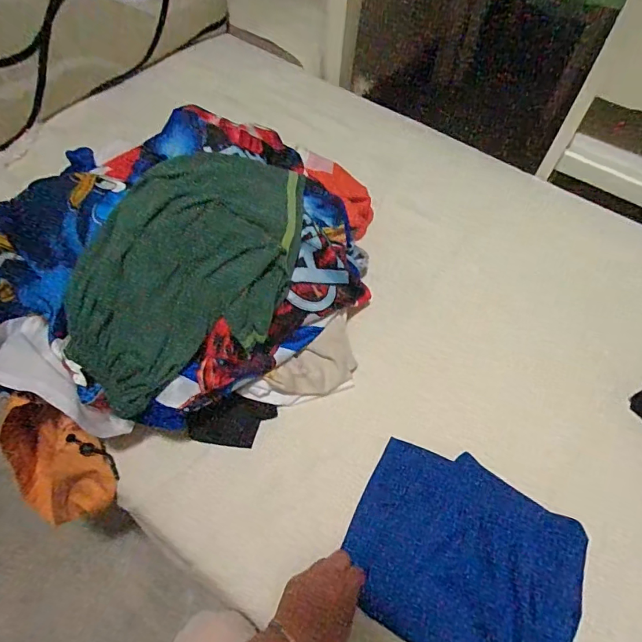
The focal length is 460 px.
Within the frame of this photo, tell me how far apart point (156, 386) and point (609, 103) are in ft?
3.068

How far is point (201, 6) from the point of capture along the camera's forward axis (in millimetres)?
1136

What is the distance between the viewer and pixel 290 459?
62.9 centimetres

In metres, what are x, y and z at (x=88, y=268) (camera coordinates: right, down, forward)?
(-0.268, -0.060, 0.527)

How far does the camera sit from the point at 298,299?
0.591 metres

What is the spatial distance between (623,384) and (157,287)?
2.153 ft

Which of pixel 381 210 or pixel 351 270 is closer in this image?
pixel 351 270

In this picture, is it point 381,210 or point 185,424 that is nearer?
point 185,424

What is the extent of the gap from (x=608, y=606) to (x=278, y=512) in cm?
50.9

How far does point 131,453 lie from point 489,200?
766 mm

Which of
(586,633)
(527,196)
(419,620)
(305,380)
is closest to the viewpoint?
(419,620)

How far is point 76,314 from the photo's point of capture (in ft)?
1.725

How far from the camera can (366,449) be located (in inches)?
25.43

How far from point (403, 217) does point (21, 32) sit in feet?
2.591

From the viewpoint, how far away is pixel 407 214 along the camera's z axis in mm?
863

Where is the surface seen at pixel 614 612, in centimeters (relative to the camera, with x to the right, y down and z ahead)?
(42.9, 42.5, 66.9)

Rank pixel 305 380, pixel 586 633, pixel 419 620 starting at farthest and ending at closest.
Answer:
pixel 586 633, pixel 305 380, pixel 419 620

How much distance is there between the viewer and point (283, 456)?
62.8cm

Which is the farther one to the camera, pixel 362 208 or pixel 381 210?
pixel 381 210

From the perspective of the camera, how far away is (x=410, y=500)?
1.860 ft

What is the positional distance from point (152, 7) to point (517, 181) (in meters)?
0.847

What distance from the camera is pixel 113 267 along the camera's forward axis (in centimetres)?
52.3

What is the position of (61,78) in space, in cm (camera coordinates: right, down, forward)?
(-49.8, -46.4, 87.9)
